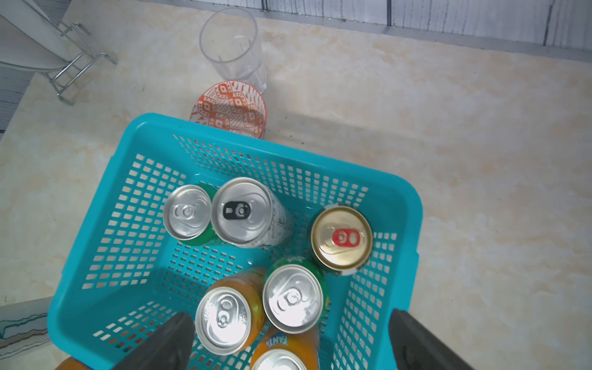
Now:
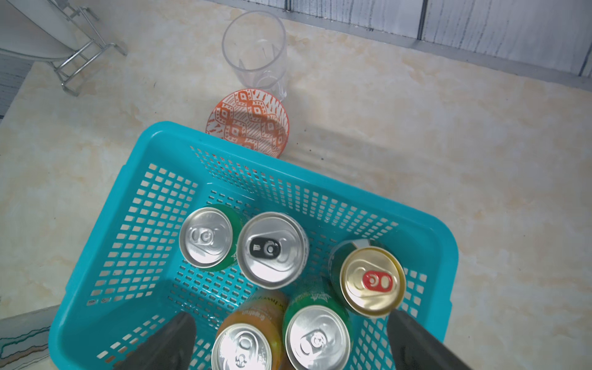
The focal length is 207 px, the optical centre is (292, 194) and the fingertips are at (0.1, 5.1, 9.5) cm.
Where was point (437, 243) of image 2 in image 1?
[403, 201]
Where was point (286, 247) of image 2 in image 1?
[256, 208]
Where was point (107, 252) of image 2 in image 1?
[99, 238]
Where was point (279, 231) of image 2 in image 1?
[250, 194]
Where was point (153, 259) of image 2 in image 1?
[146, 247]
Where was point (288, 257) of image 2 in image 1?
[257, 217]
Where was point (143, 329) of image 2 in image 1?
[138, 312]
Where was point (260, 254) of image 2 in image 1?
[232, 216]
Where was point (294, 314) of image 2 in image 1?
[270, 274]
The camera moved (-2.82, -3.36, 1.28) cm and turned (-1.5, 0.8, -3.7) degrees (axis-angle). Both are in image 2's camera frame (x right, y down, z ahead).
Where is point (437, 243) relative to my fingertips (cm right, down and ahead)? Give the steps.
Same point in image 1: (403, 201)
Lens distortion: small
Without the rotation = (403, 201) rotated by (1.5, -0.8, 3.7) degrees = (399, 203)
Disparity in y = 203 - 243 = -40 px
Pixels from centre = 203 - 194 = 9 px
Depth = (focal length × move down - pixels from centre × move ahead) / disparity = (207 × (-3.36) - 9 × 1.28) / (-40) = (-695.52 - 11.52) / (-40) = -707.04 / (-40) = 17.7 cm
Right of the camera ≈ 12.5 cm
Down from the camera ≈ 3.8 cm
Offset = (right, down, depth) - fingertips = (12.5, 3.8, 17.7) - (0.1, 5.1, 9.5) = (12.4, -1.3, 8.2) cm
Between the fingers? no
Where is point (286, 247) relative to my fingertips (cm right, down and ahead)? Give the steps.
Same point in image 1: (256, 208)
Lens distortion: small
Without the rotation = (256, 208) rotated by (1.5, -0.8, 3.7) degrees = (252, 200)
Disparity in y = 200 - 247 = -47 px
Pixels from centre = 200 - 194 = 6 px
Depth = (focal length × move down - pixels from centre × move ahead) / disparity = (207 × (-3.36) - 6 × 1.28) / (-47) = (-695.52 - 7.68) / (-47) = -703.2 / (-47) = 15.0 cm
Right of the camera ≈ -0.4 cm
Down from the camera ≈ 3.5 cm
Offset = (right, down, depth) - fingertips = (-0.4, 3.5, 15.0) - (0.1, 5.1, 9.5) = (-0.5, -1.6, 5.5) cm
Between the fingers? no
